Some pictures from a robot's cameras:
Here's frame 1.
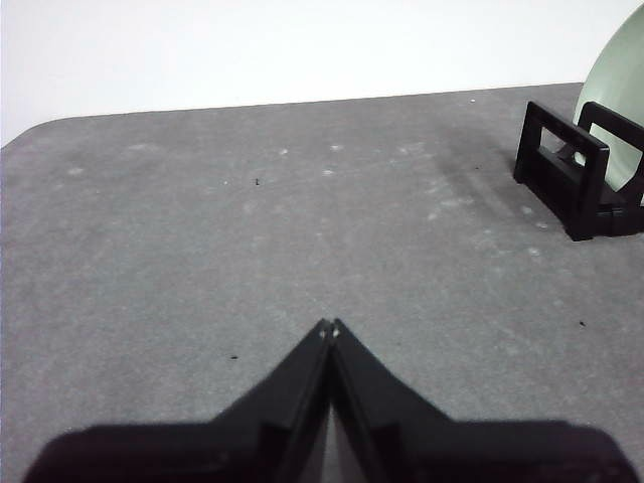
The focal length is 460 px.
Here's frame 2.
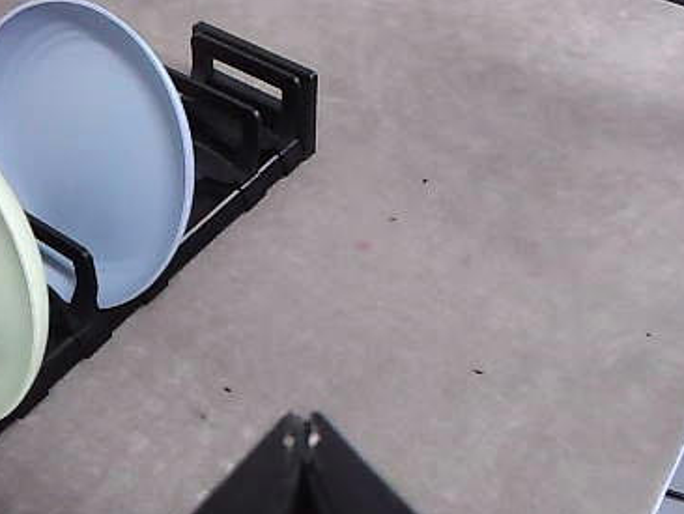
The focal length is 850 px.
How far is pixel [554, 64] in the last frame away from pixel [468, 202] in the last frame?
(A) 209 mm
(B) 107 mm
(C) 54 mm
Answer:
A
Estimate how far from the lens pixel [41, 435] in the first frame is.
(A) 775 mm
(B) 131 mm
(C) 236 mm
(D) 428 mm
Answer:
C
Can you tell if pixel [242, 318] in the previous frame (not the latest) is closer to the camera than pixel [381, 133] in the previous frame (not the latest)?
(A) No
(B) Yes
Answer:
B
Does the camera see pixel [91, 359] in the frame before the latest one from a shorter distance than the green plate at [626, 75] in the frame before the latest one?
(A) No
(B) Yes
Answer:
B
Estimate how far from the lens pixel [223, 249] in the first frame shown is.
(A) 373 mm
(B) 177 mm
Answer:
A
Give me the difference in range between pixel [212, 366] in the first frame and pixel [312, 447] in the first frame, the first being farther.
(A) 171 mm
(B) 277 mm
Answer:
A
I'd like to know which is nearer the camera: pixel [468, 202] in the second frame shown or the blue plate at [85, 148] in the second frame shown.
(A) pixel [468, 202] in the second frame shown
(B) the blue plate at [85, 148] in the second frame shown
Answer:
B
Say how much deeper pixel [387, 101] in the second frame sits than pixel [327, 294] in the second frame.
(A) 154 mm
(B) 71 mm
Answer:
A
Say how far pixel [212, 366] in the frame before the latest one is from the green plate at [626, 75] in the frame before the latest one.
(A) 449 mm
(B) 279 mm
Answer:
A
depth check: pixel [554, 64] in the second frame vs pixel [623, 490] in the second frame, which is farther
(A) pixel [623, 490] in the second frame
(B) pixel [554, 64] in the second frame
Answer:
B
